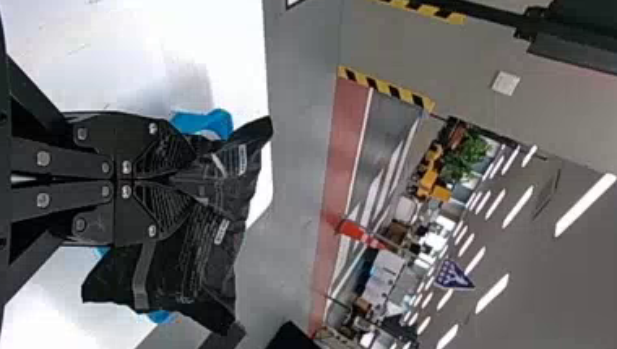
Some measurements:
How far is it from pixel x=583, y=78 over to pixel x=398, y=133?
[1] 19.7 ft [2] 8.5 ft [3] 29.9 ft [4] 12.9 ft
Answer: [4] 12.9 ft
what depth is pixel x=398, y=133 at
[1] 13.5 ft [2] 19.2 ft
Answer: [2] 19.2 ft
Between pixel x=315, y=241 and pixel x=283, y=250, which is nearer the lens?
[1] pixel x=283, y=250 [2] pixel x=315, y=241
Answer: [1] pixel x=283, y=250
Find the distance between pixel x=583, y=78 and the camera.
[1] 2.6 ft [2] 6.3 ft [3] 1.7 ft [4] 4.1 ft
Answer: [2] 6.3 ft
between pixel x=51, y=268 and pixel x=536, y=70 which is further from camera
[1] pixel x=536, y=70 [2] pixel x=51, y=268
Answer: [1] pixel x=536, y=70
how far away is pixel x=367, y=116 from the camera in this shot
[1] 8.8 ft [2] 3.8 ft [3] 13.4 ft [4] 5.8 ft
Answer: [3] 13.4 ft
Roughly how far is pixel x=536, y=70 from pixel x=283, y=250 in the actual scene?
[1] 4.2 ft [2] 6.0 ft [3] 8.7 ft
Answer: [3] 8.7 ft
